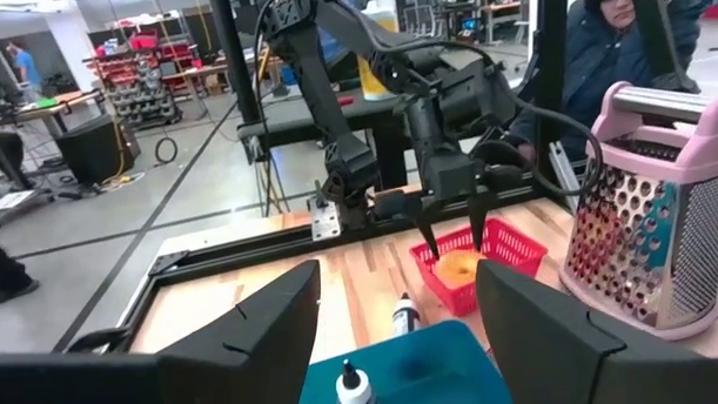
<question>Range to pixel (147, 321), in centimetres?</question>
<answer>58.6 cm</answer>
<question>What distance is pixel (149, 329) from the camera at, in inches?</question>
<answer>22.4 in</answer>
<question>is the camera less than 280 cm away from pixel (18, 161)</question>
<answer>no</answer>
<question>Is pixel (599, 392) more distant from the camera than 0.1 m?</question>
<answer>no</answer>
